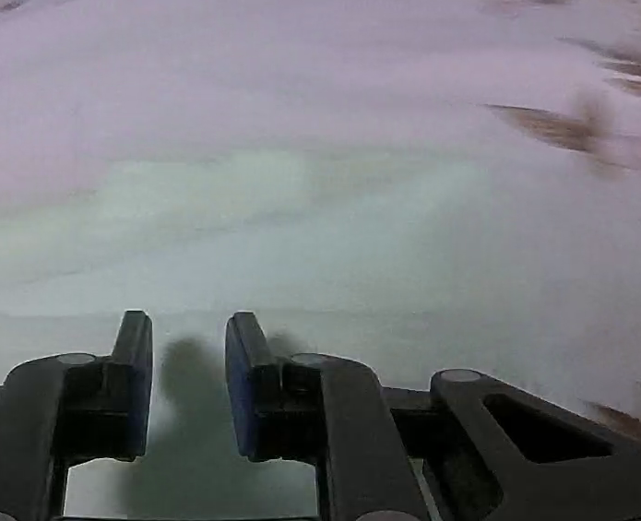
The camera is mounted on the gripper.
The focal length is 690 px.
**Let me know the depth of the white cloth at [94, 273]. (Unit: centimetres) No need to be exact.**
20 cm

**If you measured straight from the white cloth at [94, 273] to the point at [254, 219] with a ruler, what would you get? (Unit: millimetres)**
53 mm

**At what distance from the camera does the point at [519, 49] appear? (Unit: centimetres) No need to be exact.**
27 cm

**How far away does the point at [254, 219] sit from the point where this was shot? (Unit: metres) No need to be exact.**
0.22 m

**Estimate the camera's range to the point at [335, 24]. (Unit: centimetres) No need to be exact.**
29 cm

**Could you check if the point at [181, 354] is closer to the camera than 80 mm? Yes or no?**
no

